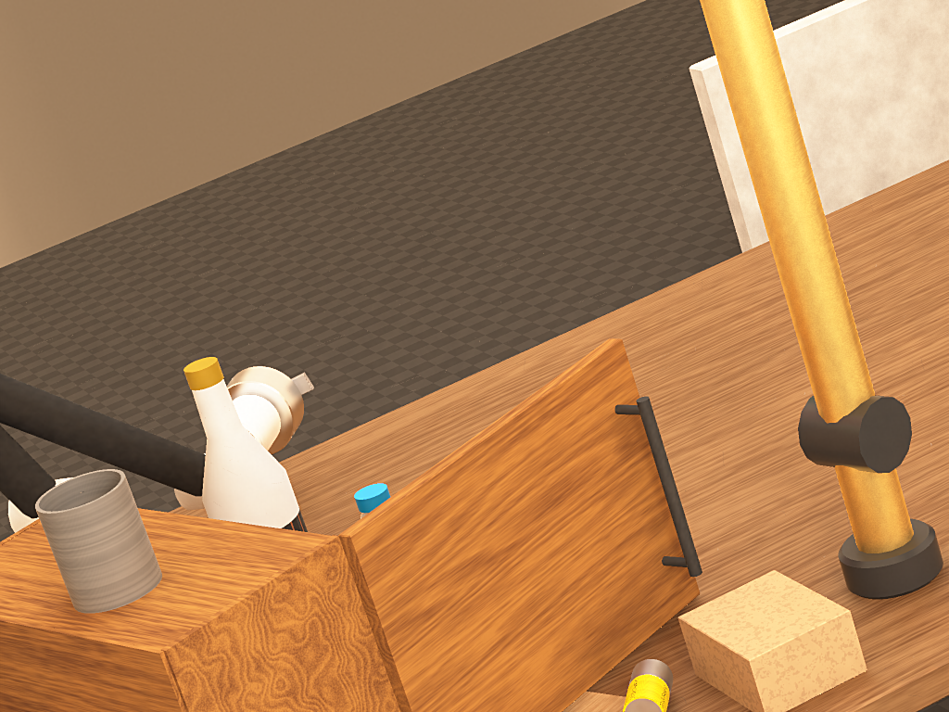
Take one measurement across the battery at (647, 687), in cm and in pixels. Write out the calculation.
True size ≈ 3.2 cm
Endpoints: (629, 683), (670, 692)
Size in pixels = √((670 - 629)² + (692 - 683)²) = 42 px
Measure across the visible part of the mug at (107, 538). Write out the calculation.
True size ≈ 6.9 cm
Endpoints: (55, 558), (142, 525)
Size in pixels = √((142 - 55)² + (558 - 525)²) = 93 px
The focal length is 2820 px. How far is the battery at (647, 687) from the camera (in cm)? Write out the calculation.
Distance = focal length · true size / size in pixels = 2820 · 3.2 / 42 = 214.9 cm
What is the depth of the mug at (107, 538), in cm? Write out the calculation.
Distance = focal length · true size / size in pixels = 2820 · 6.9 / 93 = 209.2 cm
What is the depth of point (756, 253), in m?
3.16
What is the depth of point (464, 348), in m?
5.10
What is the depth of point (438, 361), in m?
5.08
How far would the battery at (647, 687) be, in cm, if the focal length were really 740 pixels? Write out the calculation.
Distance = focal length · true size / size in pixels = 740 · 3.2 / 42 = 56.4 cm
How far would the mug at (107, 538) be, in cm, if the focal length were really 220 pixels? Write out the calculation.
Distance = focal length · true size / size in pixels = 220 · 6.9 / 93 = 16.3 cm
